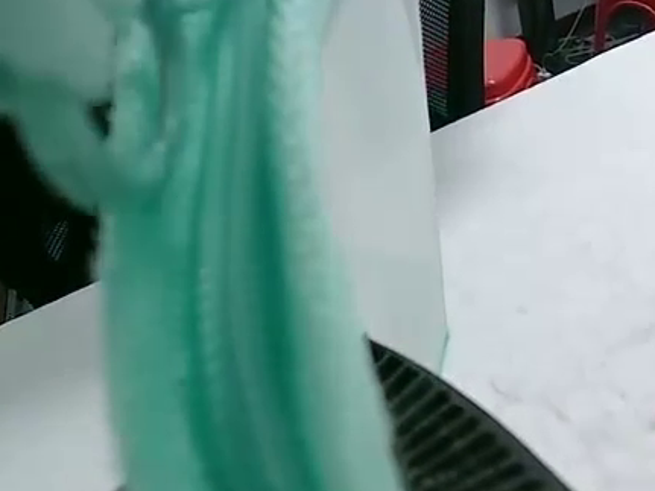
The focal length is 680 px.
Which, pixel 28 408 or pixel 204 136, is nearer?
pixel 204 136

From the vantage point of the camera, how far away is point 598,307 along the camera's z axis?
1.045ft

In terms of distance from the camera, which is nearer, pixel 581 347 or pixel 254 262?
pixel 254 262

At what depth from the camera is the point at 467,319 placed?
1.126 ft

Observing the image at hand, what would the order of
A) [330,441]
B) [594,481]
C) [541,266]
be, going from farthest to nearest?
[541,266] → [594,481] → [330,441]

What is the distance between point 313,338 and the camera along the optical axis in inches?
4.53

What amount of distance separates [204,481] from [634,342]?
239 millimetres

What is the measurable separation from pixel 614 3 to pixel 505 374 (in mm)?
1457

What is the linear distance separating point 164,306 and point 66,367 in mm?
344

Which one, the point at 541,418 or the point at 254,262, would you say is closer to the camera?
the point at 254,262

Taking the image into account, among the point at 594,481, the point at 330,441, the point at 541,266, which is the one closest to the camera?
the point at 330,441

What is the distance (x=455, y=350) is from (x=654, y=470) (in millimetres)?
105

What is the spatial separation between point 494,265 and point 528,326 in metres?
0.053

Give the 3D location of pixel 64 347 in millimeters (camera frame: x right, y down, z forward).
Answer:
(-162, 63, 447)

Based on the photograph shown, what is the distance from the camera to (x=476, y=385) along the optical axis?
308 millimetres

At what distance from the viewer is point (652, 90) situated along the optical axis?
1.494 feet

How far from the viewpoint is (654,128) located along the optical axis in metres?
0.418

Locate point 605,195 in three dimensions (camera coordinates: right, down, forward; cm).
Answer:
(16.0, -2.9, 38.3)

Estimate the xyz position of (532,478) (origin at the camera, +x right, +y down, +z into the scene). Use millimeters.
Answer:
(37, 42, 123)

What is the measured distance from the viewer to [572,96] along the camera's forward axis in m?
0.490

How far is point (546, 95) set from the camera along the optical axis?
0.506 metres

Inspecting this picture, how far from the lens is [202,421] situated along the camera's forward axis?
4.44 inches

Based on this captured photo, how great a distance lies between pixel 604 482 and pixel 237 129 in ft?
0.681
